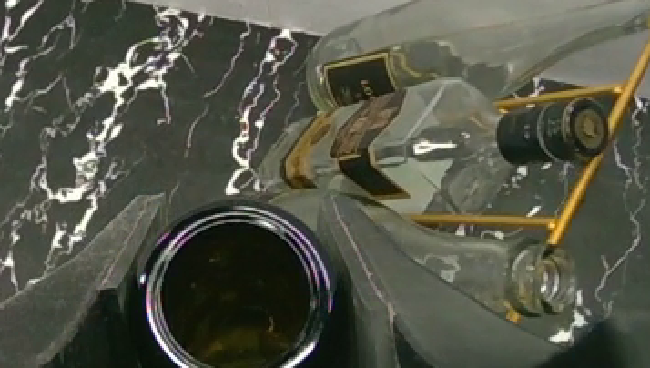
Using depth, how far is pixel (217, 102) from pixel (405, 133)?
Roughly 269 mm.
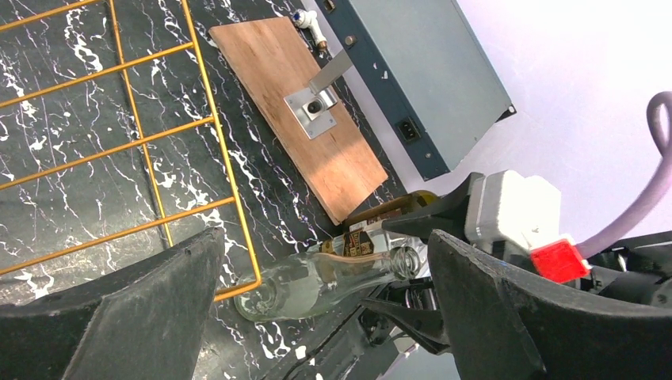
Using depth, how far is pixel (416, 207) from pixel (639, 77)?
Roughly 425 mm.
